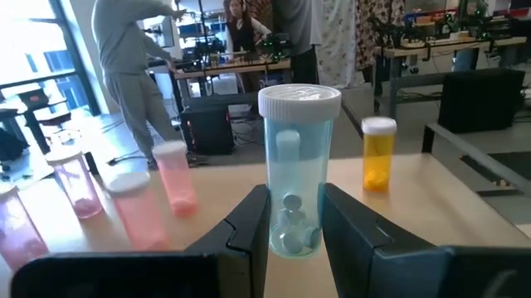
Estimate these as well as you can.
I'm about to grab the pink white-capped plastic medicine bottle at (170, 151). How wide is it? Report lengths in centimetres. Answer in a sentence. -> To grasp the pink white-capped plastic medicine bottle at (170, 151), the gripper must open about 2.2 centimetres.
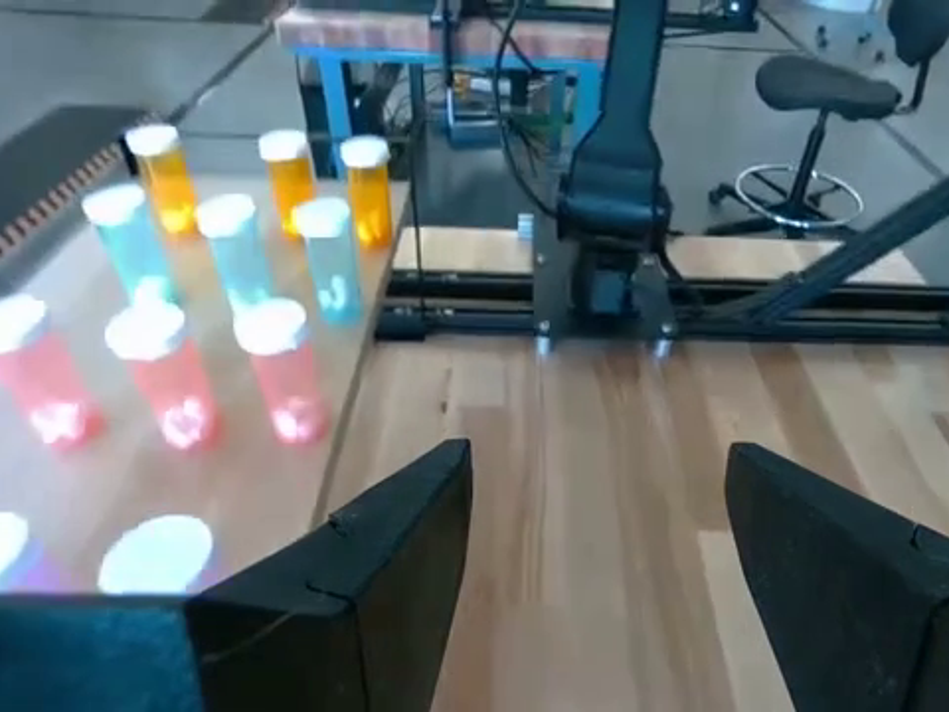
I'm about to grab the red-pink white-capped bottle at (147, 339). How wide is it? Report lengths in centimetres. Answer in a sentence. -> To grasp the red-pink white-capped bottle at (147, 339), the gripper must open about 2.5 centimetres.
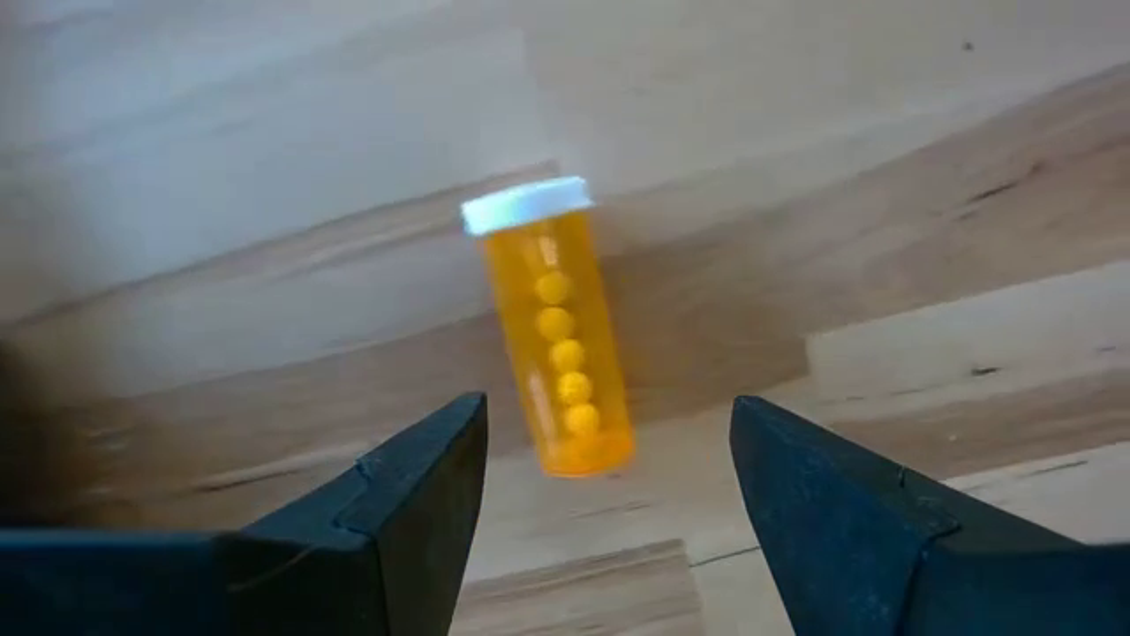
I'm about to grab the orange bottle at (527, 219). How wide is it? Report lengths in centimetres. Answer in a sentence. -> To grasp the orange bottle at (527, 219), the gripper must open about 2.5 centimetres.
